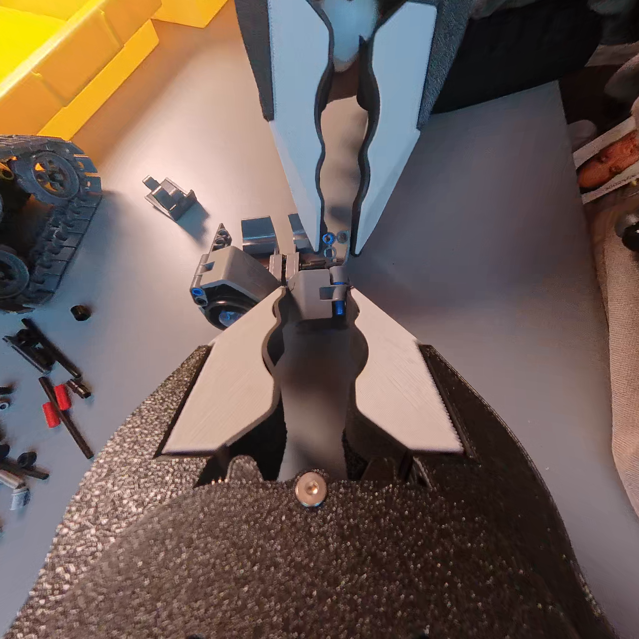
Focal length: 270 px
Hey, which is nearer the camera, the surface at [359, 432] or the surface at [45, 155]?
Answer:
the surface at [359, 432]
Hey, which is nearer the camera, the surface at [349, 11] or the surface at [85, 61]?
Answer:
the surface at [349, 11]
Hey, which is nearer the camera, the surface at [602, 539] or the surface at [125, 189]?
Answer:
the surface at [602, 539]
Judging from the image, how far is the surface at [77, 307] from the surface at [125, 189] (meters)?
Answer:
approximately 0.105 m
